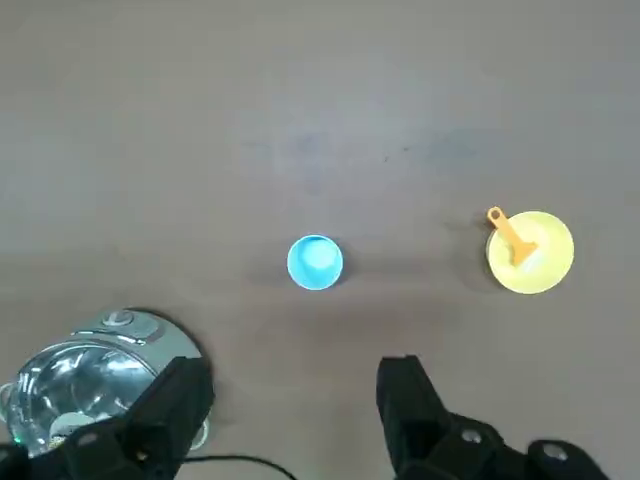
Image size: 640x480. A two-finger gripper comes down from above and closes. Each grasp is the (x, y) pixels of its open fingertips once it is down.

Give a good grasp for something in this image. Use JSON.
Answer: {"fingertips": [[291, 244], [344, 267]]}

